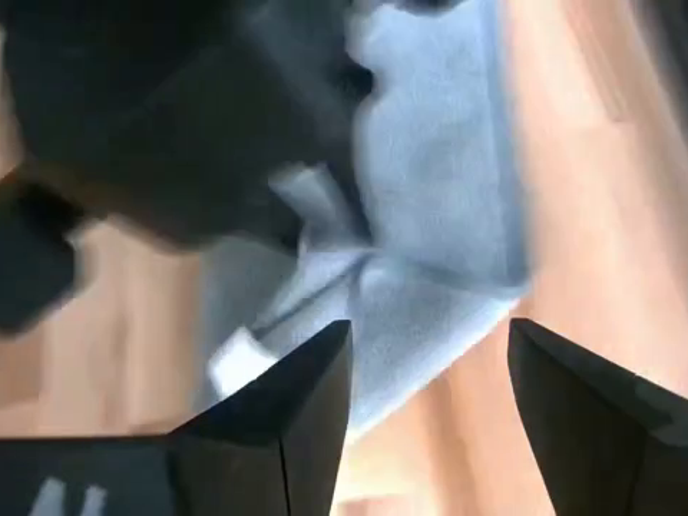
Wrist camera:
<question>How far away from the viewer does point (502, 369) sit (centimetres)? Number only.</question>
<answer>18.1</answer>
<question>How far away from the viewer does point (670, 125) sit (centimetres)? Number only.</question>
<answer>18.7</answer>
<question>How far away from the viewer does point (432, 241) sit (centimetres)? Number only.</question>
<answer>19.7</answer>
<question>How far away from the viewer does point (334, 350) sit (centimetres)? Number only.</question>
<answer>8.8</answer>
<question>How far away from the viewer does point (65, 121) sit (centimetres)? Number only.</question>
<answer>11.1</answer>
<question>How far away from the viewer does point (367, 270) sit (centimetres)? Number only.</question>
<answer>19.9</answer>
